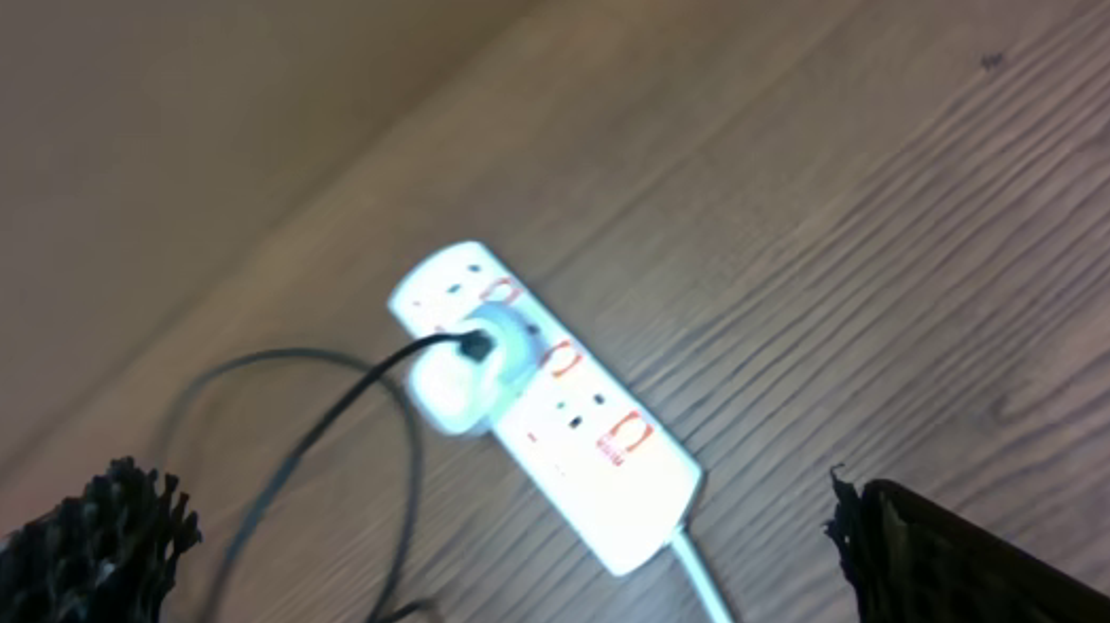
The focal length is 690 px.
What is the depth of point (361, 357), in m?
0.446
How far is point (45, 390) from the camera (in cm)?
47.5
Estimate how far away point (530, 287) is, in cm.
42.3
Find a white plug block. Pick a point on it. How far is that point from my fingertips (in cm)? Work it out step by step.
Where the fingertips would meet: at (520, 512), depth ≈ 9.5 cm
White plug block: at (604, 460), depth ≈ 35.0 cm
Ahead = object depth - fingertip depth = 35.0 - 9.5 = 25.5 cm
Right of the fingertips ≈ 4.2 cm
Down from the fingertips ≈ 6.8 cm
Distance = sqrt(ahead^2 + right^2 + down^2) = sqrt(25.5^2 + 4.2^2 + 6.8^2) = 26.7 cm
